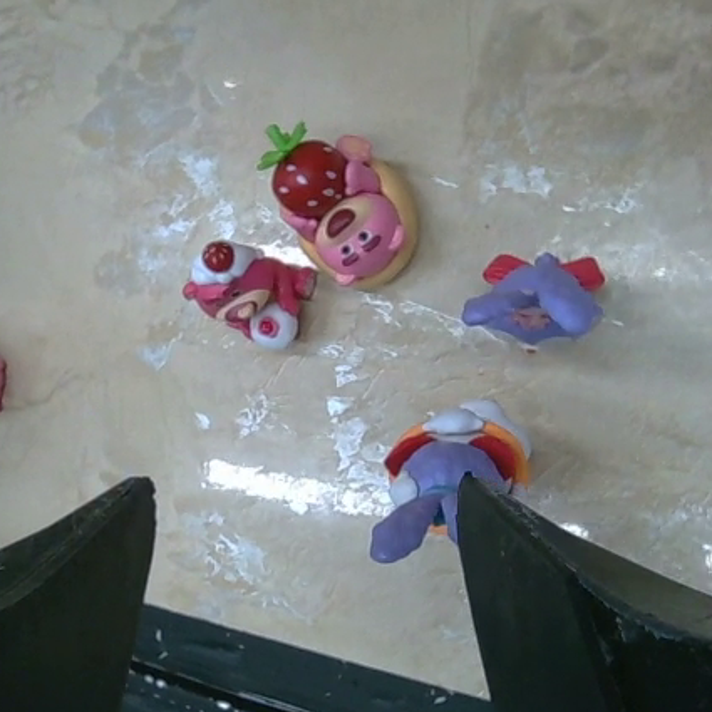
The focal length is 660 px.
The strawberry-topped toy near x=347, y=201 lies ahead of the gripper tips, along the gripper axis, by 6.2 in.
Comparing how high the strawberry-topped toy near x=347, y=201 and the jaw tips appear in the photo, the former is higher.
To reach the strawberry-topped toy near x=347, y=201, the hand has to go right.
